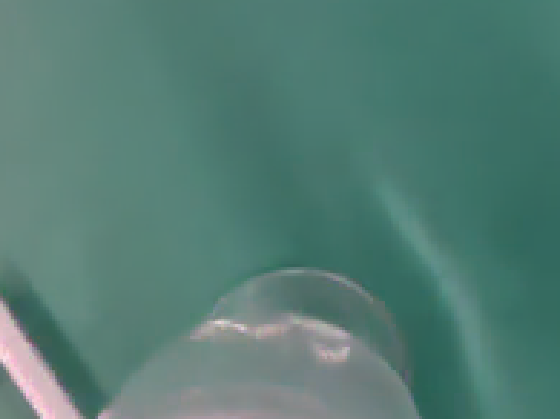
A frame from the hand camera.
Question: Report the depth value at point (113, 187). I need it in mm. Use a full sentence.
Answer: The camera is separated from point (113, 187) by 400 mm.

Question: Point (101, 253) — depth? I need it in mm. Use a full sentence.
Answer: Relative to the camera, point (101, 253) sits at a depth of 406 mm.

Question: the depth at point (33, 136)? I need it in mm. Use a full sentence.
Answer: The distance from the camera to point (33, 136) is 401 mm.

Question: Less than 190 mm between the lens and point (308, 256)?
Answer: No.

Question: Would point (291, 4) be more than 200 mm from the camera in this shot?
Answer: Yes.

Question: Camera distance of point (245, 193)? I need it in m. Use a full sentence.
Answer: Looking through the camera, point (245, 193) is about 0.393 m away.

